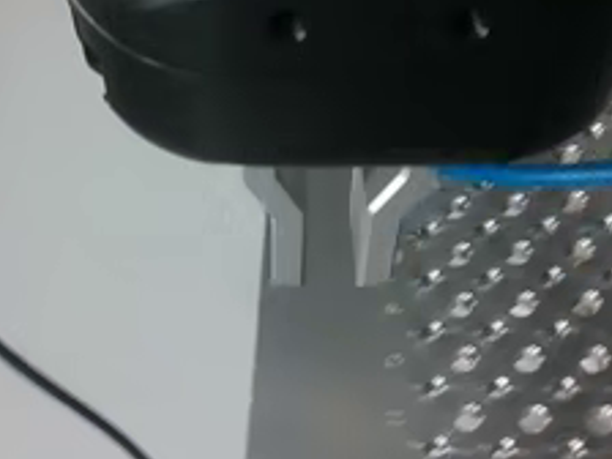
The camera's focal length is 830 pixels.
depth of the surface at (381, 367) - 11.1 inches
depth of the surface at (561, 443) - 10.2 inches
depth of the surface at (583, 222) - 11.7 inches
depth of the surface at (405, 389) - 10.9 inches
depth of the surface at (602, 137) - 12.3 inches
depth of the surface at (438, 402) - 10.7 inches
